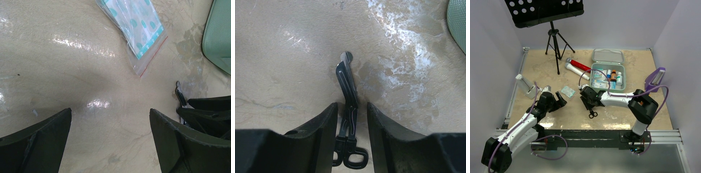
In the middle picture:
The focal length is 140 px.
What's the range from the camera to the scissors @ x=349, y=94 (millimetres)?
Around 143 millimeters.

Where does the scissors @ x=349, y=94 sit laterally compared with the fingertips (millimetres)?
2 millimeters to the left.

